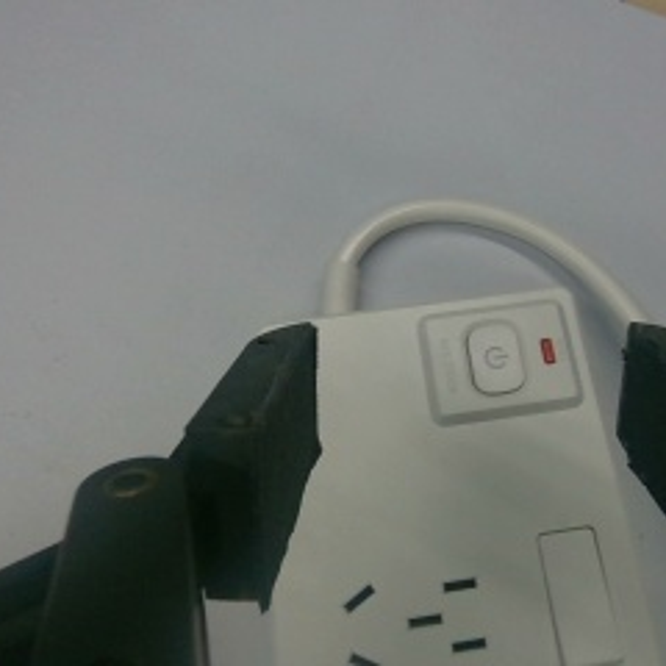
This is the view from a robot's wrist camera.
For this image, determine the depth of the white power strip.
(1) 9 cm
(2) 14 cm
(2)
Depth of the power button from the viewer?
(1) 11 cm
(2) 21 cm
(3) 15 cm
(3)
